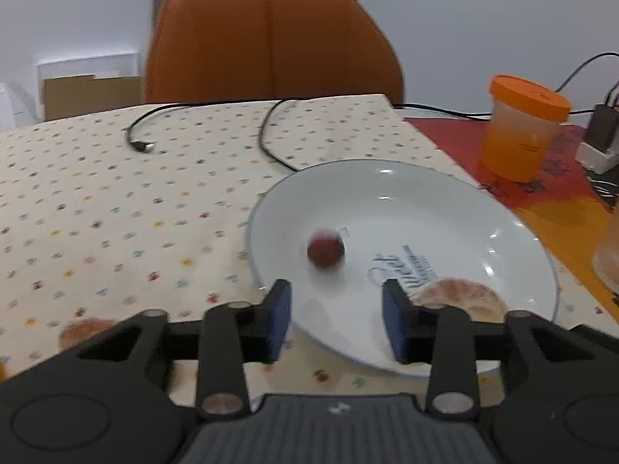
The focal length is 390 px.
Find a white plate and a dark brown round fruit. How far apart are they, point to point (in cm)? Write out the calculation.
White plate: at (414, 225), depth ≈ 31.2 cm
Dark brown round fruit: at (326, 251), depth ≈ 24.8 cm
Offset across the image ≈ 7.0 cm
Depth offset = 31.2 − 24.8 = 6.4 cm
Distance = √(offset across the image² + depth offset²) = √(7.0² + 6.4²) = 9.5 cm
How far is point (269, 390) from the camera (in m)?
0.18
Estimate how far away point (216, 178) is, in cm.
34.0
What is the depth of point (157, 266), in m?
0.24
